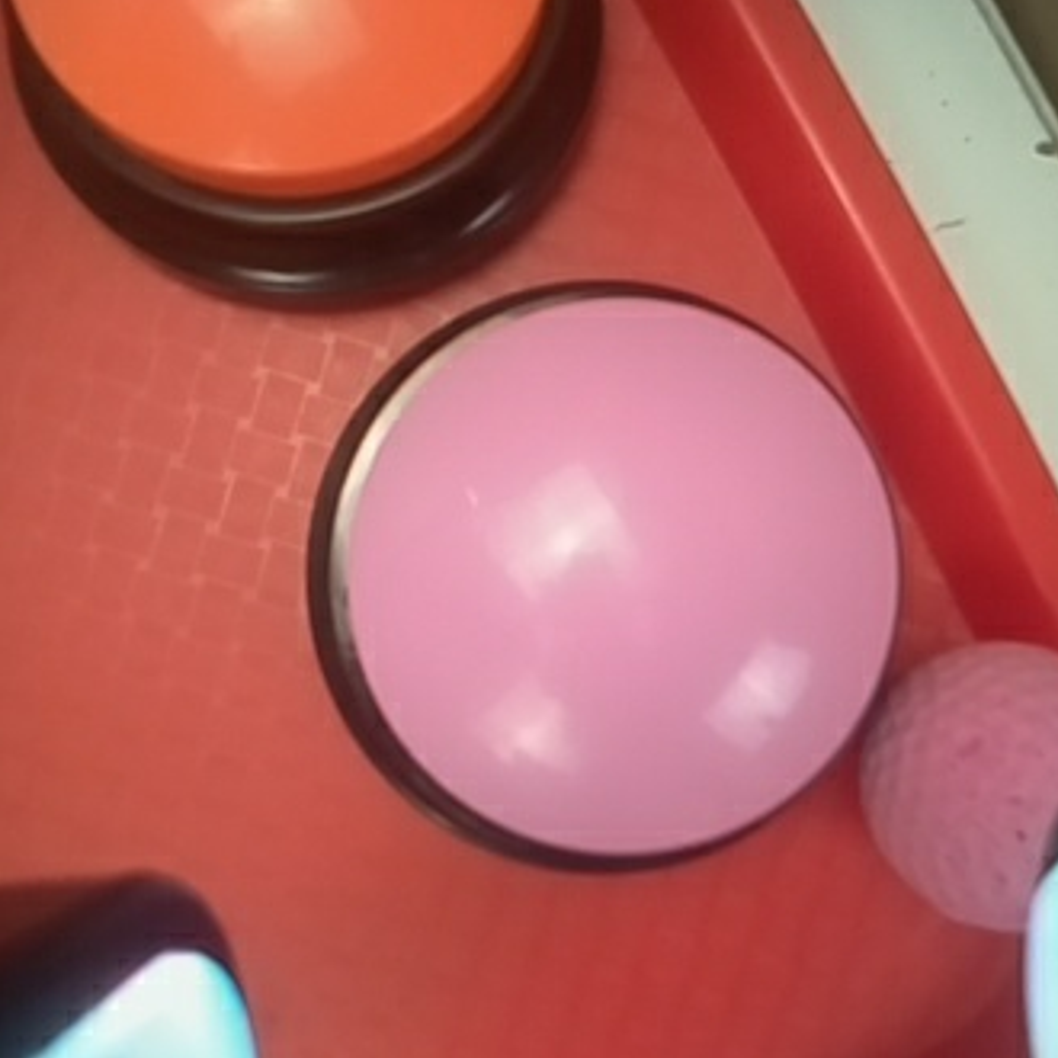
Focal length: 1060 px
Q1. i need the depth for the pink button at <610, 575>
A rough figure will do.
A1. 5 inches

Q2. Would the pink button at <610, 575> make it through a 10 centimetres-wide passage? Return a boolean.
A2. true

